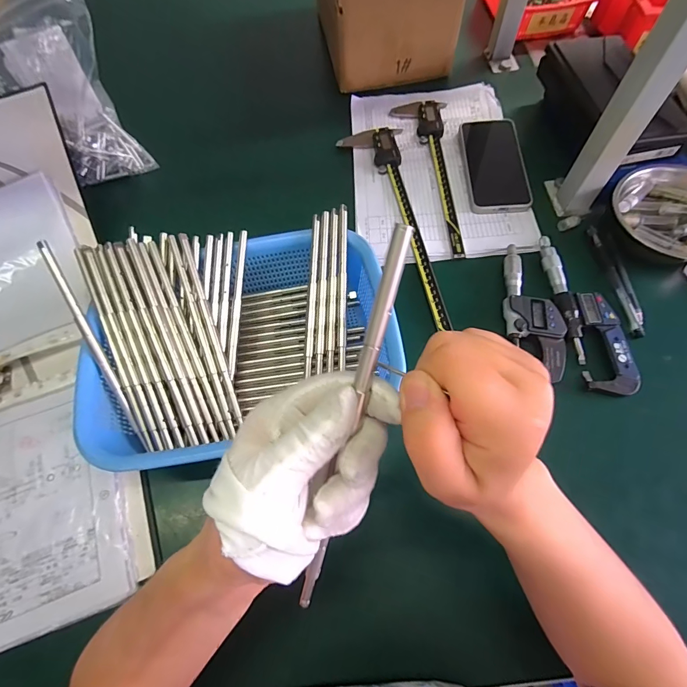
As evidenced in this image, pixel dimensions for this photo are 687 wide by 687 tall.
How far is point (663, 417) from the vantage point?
35.0cm

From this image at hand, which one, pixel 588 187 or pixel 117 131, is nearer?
pixel 588 187

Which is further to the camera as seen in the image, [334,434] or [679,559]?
[679,559]

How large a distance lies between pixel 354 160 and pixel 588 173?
0.28m

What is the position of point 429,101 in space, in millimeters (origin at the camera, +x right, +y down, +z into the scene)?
(123, -347, 545)

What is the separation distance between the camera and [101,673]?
0.23m

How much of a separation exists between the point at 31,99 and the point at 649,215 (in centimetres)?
77.1

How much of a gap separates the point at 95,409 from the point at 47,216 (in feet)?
0.93

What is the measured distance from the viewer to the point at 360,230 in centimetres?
47.6

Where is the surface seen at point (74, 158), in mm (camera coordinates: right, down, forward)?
(-352, -242, 500)

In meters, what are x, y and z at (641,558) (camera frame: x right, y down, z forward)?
(0.243, 0.175, 0.311)

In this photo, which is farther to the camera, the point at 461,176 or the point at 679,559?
the point at 461,176

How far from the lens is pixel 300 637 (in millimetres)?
308

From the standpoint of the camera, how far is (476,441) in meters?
0.15

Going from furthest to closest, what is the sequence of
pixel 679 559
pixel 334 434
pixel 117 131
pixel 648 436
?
pixel 117 131 > pixel 648 436 > pixel 679 559 > pixel 334 434

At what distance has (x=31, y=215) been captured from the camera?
1.511ft

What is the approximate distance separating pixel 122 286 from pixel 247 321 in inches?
4.87

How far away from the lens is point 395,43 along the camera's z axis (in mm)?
528

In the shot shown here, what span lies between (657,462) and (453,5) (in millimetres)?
583

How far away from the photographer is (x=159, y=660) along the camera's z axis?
21.5 centimetres

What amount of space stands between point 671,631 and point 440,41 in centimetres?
66.8

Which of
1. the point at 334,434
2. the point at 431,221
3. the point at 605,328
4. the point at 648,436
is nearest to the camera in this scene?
the point at 334,434

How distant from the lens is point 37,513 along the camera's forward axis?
35.2 centimetres
